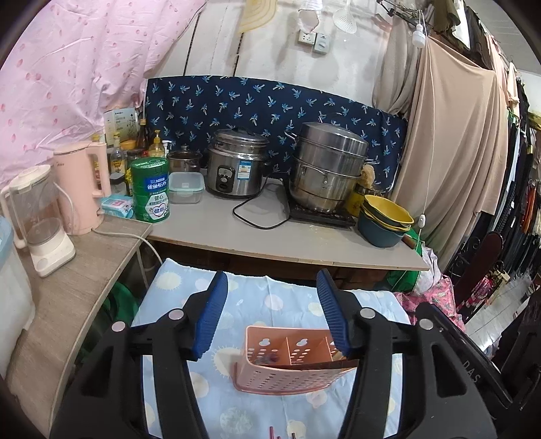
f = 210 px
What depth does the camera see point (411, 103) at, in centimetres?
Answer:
about 81.7 cm
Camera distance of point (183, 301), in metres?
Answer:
about 0.390 m
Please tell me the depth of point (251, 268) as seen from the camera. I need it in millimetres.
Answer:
about 674 mm
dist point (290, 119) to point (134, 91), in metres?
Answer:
about 0.803 m
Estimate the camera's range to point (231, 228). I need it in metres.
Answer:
about 0.651 m
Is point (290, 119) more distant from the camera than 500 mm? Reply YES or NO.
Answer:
YES
